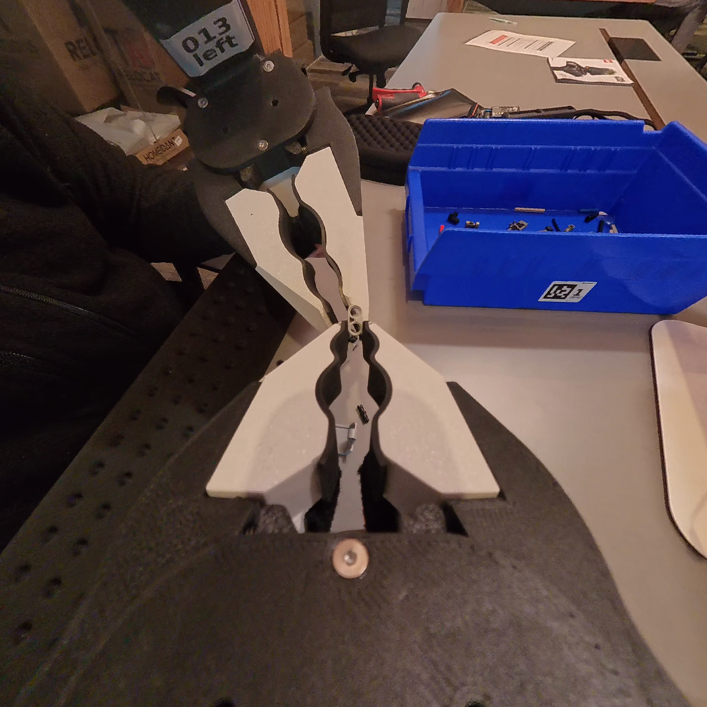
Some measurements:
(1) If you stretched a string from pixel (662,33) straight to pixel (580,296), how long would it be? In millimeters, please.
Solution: about 4521mm
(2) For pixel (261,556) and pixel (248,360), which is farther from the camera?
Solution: pixel (248,360)
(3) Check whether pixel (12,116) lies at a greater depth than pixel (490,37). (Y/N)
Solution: N
